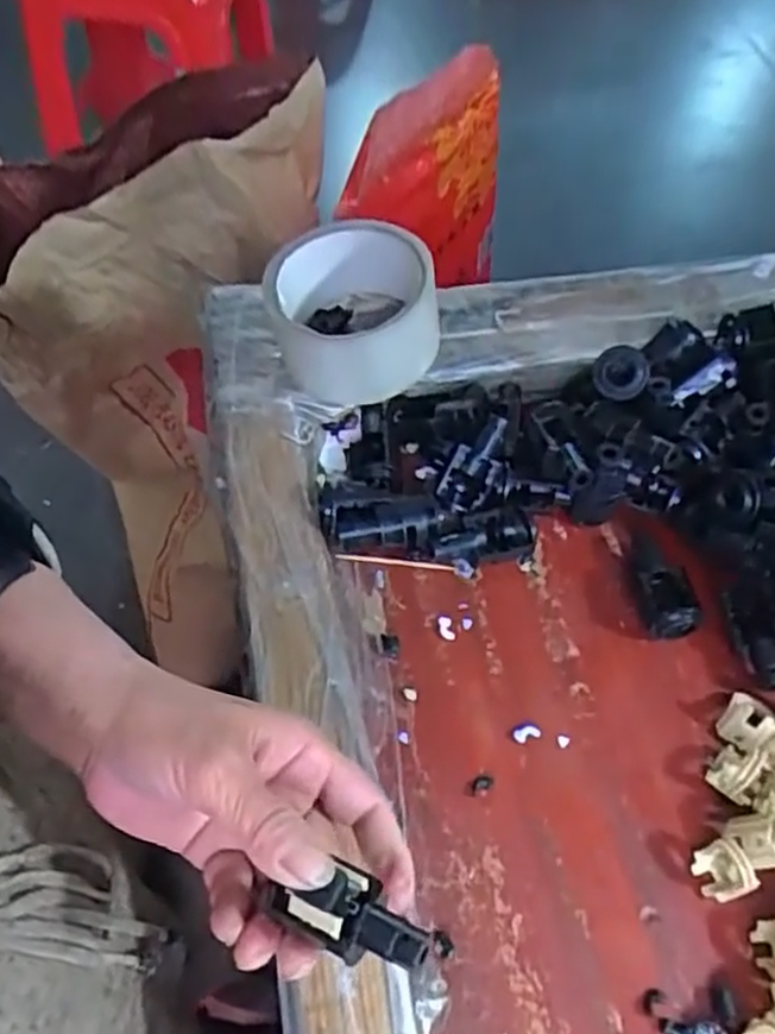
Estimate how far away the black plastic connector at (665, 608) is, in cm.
40.1
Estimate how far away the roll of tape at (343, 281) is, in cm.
44.7
